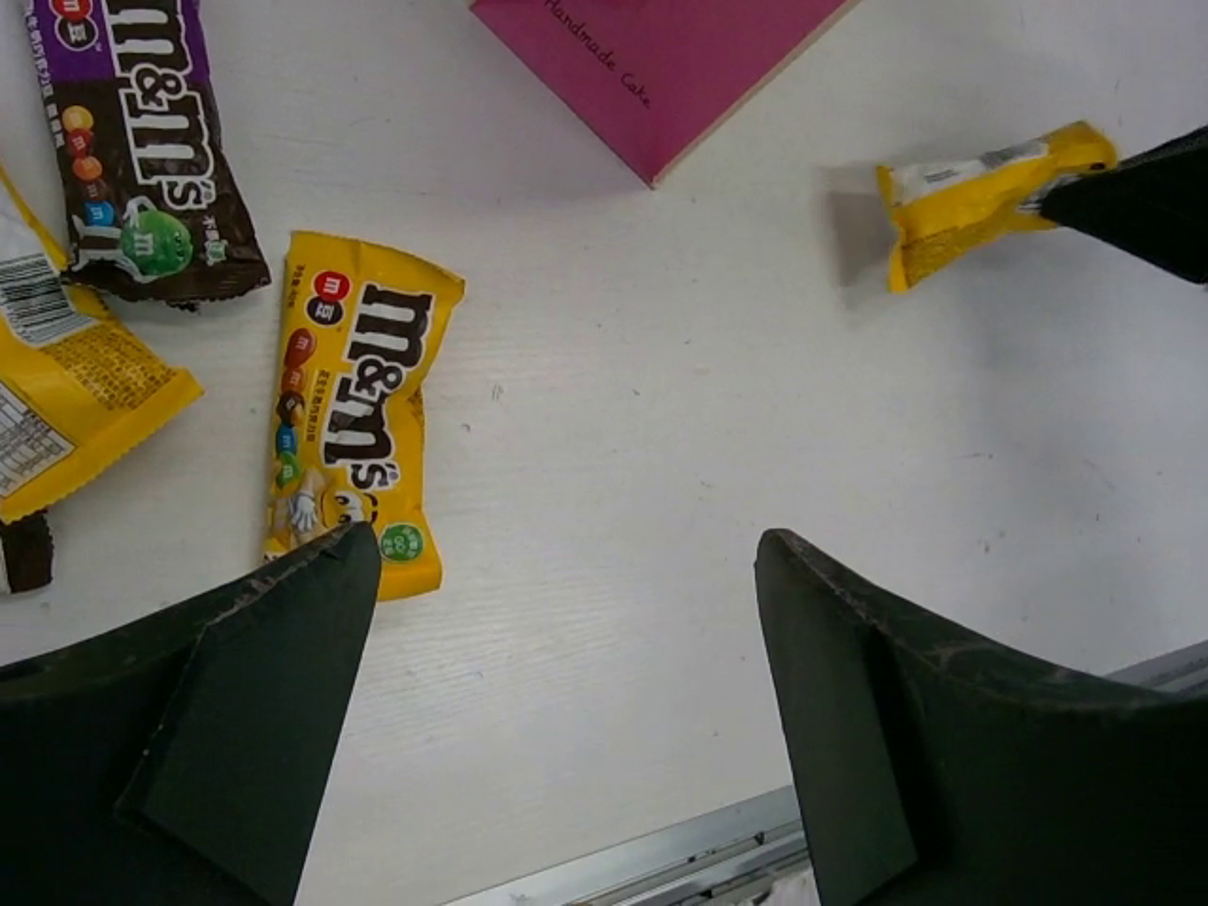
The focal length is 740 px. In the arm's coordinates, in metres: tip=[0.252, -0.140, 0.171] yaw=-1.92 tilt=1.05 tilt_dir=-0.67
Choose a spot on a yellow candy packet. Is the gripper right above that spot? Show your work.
Yellow candy packet: at (367, 306)
Spot straight below the gripper: (408, 534)
Error right in the image ~ -0.014 m
Error up in the image ~ 0.082 m
Image right, in the arm's axes = (cos(yaw), sin(yaw)) = (cos(-1.92), sin(-1.92)) = (-0.342, -0.940)
Image up, in the arm's axes = (-sin(yaw), cos(yaw)) = (0.940, -0.342)
Move = error right * image right + error up * image up = -0.014 * (-0.342, -0.940) + 0.082 * (0.940, -0.342) = (0.082, -0.015) m
New position = tip + move = (0.252, -0.140) + (0.082, -0.015) = (0.334, -0.155) m
Length of the move = sqrt(0.082**2 + (-0.015)**2) = 0.083 m
Lined up (within 0.02 m)? 0.083 >= 0.02, so no
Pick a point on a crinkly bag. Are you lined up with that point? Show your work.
Crinkly bag: at (157, 216)
Spot straight below the gripper: (408, 534)
Error right in the image ~ -0.081 m
Error up in the image ~ 0.099 m
Image right, in the arm's axes = (cos(yaw), sin(yaw)) = (cos(-1.92), sin(-1.92)) = (-0.342, -0.940)
Image up, in the arm's axes = (-sin(yaw), cos(yaw)) = (0.940, -0.342)
Move = error right * image right + error up * image up = -0.081 * (-0.342, -0.940) + 0.099 * (0.940, -0.342) = (0.121, 0.042) m
New position = tip + move = (0.252, -0.140) + (0.121, 0.042) = (0.373, -0.098) m
Length of the move = sqrt(0.121**2 + 0.042**2) = 0.128 m
Lined up (within 0.02 m)? 0.128 >= 0.02, so no
